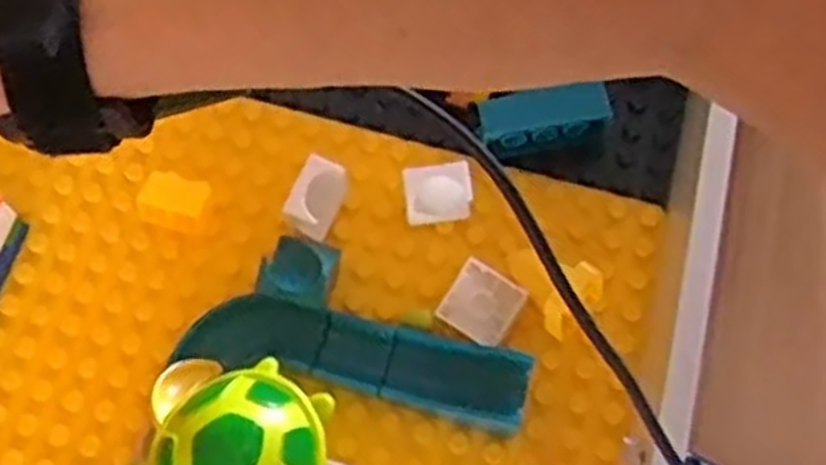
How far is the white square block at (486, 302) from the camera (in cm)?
45.6
